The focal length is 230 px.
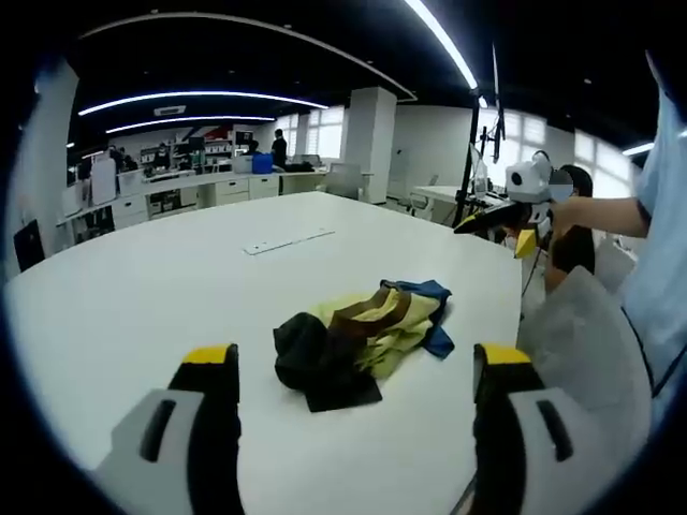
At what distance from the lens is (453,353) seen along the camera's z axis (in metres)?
0.282

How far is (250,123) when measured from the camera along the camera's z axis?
596.0 cm

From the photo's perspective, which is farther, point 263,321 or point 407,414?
point 263,321

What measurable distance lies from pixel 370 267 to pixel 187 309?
390mm

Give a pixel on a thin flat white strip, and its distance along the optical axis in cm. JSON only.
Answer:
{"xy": [289, 241], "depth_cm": 60.1}

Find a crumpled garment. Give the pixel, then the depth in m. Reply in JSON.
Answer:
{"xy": [365, 326], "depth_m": 0.246}

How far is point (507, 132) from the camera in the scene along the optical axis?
11.234ft

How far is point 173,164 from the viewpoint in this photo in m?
4.064

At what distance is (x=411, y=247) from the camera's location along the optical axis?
25.71 inches

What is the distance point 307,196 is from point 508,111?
4874 mm

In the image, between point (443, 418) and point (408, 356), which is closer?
point (443, 418)

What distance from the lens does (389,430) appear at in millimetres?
177

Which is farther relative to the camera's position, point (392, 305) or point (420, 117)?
point (420, 117)

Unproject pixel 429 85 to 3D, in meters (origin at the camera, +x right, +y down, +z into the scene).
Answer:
(1.561, -3.417, 3.498)

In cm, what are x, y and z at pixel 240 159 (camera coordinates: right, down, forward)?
(-147.4, -122.0, 252.4)

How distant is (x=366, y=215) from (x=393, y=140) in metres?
4.845

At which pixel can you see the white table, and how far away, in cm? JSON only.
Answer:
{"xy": [162, 290], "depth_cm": 32.3}

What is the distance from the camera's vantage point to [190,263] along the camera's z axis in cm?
43.1

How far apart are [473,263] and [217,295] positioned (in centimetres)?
63.9

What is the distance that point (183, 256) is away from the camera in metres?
0.455
